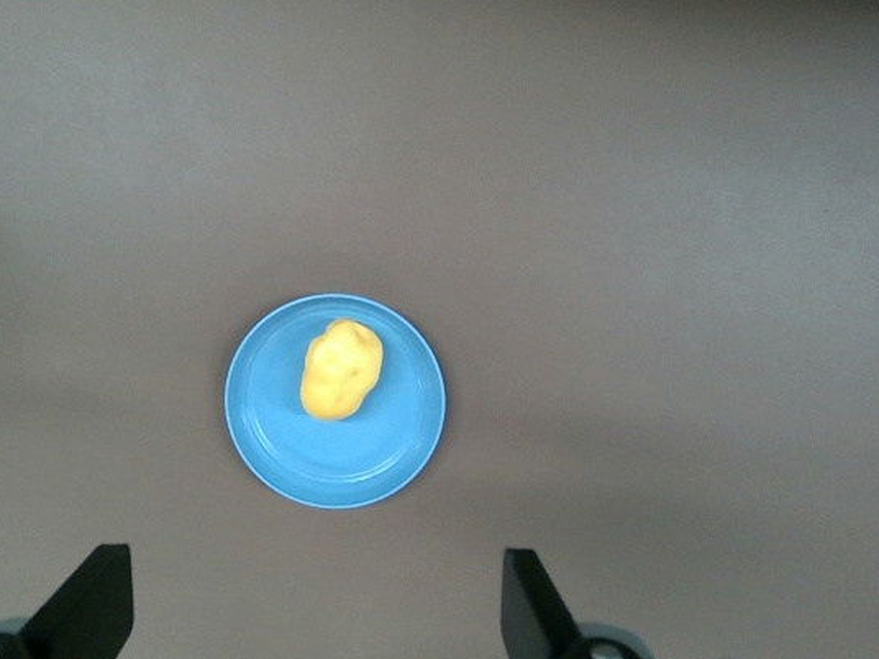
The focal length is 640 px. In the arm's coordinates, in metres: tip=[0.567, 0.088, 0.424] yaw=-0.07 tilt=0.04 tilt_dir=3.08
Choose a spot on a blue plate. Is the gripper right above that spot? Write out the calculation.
Blue plate: pixel (351, 461)
Spot straight below the gripper: (363, 349)
Offset right in the picture ≈ -0.014 m
Offset up in the picture ≈ -0.114 m
Picture right, in the arm's axes = (cos(yaw), sin(yaw)) = (cos(-0.07), sin(-0.07)) = (0.998, -0.070)
Picture up, in the arm's axes = (-sin(yaw), cos(yaw)) = (0.070, 0.998)
Move = offset right * picture right + offset up * picture up = -0.014 * (0.998, -0.070) + (-0.114) * (0.070, 0.998) = (-0.022, -0.113) m
Goal = tip + move = (0.567, 0.088) + (-0.022, -0.113) = (0.545, -0.025) m
Distance to move = sqrt((-0.022)^2 + (-0.113)^2) = 0.115 m
Lined up (within 0.02 m)? 0.115 >= 0.02, so no
